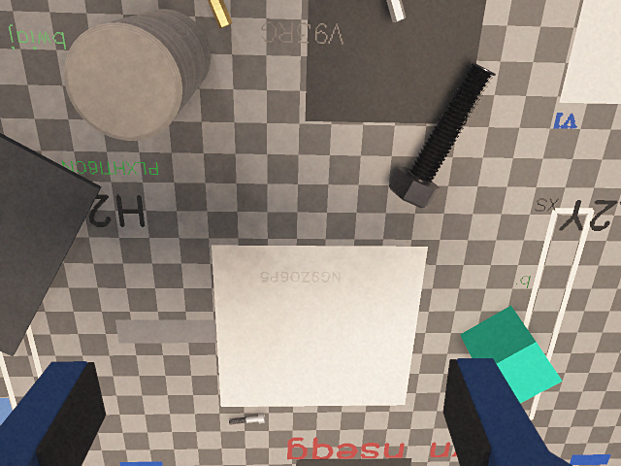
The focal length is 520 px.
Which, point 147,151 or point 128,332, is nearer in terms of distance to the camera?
point 147,151

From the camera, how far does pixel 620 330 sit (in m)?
0.243

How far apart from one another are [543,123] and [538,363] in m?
0.097

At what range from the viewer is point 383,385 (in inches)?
9.91

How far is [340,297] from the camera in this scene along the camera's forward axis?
0.749 feet

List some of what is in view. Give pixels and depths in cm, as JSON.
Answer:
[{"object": "cylinder", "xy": [136, 72], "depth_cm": 12.6}, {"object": "bolt", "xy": [440, 143], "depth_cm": 18.8}, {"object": "block", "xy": [512, 353], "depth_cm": 21.3}]

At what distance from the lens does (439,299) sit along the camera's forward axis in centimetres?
23.1

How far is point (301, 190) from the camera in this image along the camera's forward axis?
0.205 metres

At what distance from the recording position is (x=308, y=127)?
7.66 inches

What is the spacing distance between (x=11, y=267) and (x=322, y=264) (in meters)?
0.126

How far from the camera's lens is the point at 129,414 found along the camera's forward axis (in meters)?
0.252

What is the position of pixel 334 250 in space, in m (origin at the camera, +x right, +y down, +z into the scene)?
(0.010, 0.007, 0.218)

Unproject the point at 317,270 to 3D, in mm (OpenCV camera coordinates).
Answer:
(3, 16, 222)

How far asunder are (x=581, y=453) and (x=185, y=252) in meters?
0.233

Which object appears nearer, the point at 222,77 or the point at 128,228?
the point at 222,77

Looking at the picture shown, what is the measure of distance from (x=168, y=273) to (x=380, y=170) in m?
0.097

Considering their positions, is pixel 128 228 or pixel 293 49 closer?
pixel 293 49

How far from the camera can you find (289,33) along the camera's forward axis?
18.0 cm
